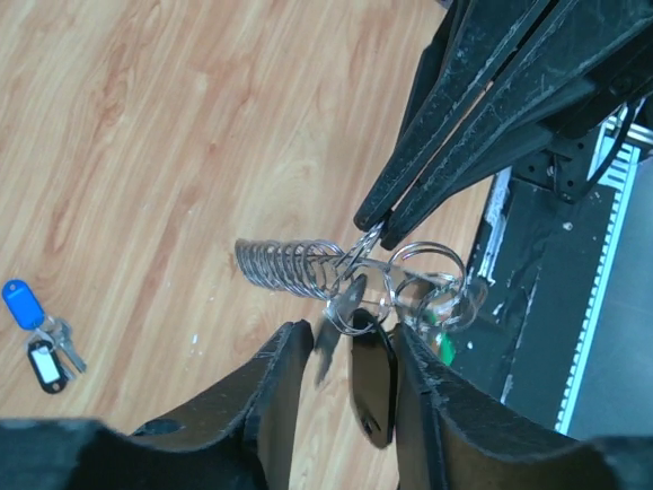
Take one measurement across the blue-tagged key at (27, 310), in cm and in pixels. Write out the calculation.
Actual span ≈ 5.0 cm
Opposite edges: (8, 281), (38, 328)
Span in the image = sqrt((38 - 8)^2 + (328 - 281)^2) = 56 px
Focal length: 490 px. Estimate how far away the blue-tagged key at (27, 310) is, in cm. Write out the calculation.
Depth = focal length * actual span / span in the image = 490 * 5.0 / 56 = 43.8 cm
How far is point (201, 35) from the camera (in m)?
0.468
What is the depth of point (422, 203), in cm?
12.6
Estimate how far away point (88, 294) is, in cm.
43.0
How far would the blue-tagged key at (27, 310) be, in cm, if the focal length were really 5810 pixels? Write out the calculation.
Depth = focal length * actual span / span in the image = 5810 * 5.0 / 56 = 518.8 cm
